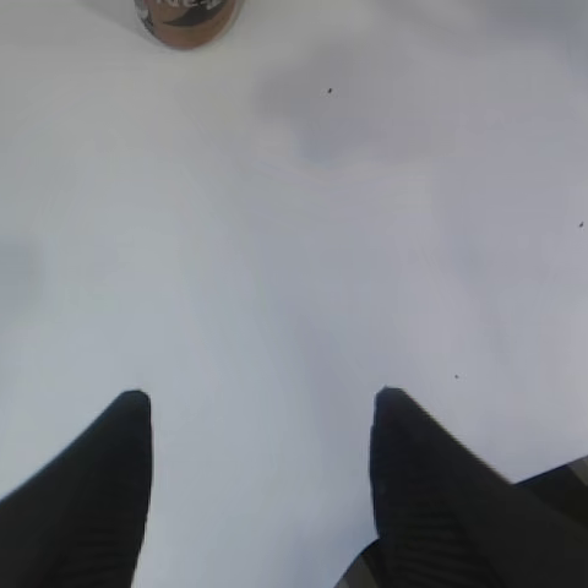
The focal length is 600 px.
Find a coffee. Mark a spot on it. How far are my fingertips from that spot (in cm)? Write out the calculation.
Where the fingertips would meet: at (263, 433), depth ≈ 12.0 cm
Coffee: at (181, 23), depth ≈ 31.1 cm
Ahead = object depth − fingertip depth = 31.1 − 12.0 = 19.1 cm
Right of the fingertips ≈ -3.8 cm
Down from the fingertips ≈ -16.1 cm
Distance = √(ahead² + right² + down²) = √(19.1² + (-3.8)² + (-16.1)²) = 25.3 cm
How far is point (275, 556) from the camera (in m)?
0.344
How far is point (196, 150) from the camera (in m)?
0.348
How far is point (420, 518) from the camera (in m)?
0.091
